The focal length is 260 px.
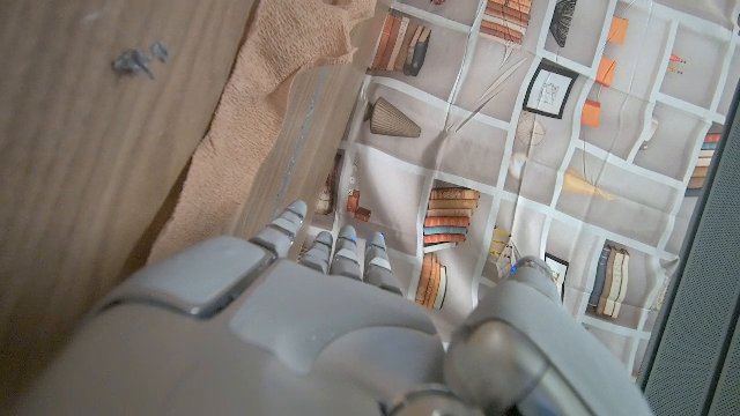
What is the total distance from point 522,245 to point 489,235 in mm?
73

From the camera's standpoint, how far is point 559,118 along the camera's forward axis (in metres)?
0.597

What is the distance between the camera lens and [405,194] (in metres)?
0.585

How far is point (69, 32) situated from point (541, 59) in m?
0.751

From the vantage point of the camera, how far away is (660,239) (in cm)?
62.5

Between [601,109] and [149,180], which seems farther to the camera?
[601,109]

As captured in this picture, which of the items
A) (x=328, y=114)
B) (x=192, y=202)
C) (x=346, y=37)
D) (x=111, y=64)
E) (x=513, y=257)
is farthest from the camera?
(x=513, y=257)

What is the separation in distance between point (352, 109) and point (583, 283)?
66.4 cm

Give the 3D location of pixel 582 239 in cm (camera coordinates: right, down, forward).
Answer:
(49.5, 5.1, 61.4)

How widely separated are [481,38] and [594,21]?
0.274 metres

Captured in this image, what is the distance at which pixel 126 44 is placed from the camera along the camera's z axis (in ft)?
0.306

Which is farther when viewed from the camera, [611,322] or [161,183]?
[611,322]

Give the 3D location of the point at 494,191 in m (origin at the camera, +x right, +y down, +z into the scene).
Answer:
(0.266, -0.052, 0.572)

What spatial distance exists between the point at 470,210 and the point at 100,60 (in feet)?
1.895

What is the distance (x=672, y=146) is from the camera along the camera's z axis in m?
0.611

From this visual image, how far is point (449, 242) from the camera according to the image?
601 millimetres

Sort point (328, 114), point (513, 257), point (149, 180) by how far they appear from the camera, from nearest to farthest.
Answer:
point (149, 180), point (328, 114), point (513, 257)

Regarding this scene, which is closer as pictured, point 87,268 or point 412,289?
point 87,268

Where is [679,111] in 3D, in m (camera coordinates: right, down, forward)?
(0.720, -0.230, 0.609)

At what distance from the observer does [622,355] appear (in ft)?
2.036

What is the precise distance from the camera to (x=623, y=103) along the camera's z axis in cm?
60.2

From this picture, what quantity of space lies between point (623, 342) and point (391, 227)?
2.041ft

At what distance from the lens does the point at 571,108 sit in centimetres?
59.9
